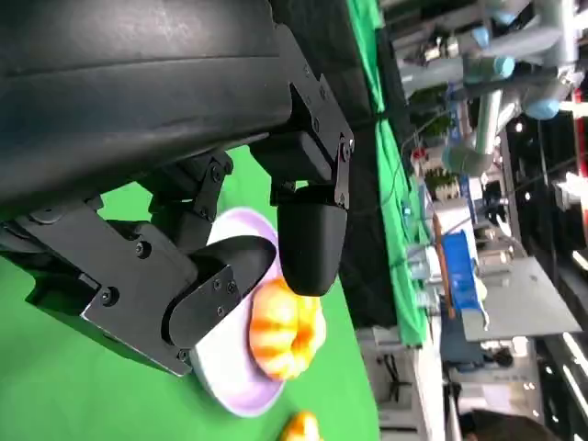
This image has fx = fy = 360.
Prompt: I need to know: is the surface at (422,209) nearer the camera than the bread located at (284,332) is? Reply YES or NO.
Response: NO

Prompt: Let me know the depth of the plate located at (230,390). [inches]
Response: 13 inches

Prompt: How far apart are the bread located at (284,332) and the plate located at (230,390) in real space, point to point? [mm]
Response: 74 millimeters

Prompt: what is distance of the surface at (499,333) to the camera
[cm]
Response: 123 centimeters

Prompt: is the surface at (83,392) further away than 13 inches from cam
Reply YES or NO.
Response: NO

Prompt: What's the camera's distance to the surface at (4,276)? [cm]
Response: 18 centimeters

